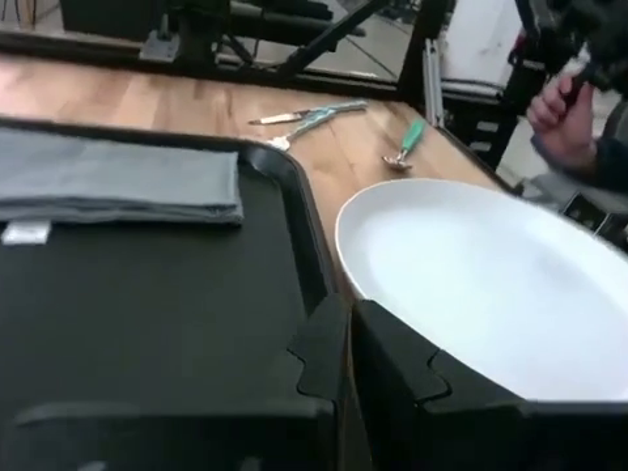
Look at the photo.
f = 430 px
Q: how do i move the hand so it points straight at the tray located at 85,326, left/right and up/down
A: 0.128 m to the left; 0.063 m down
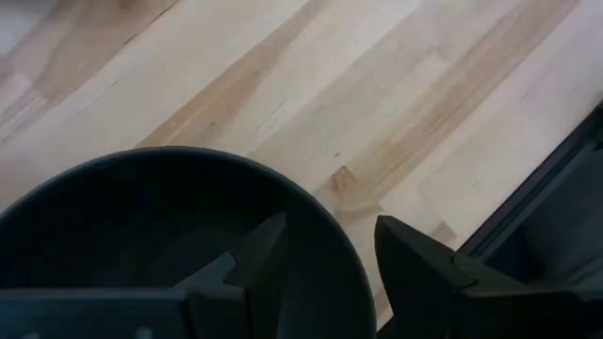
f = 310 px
Q: how do i move the hand so it points straight at the round black bowl located at 141,226, left/right and up/down
A: 0.096 m to the left; 0.027 m down
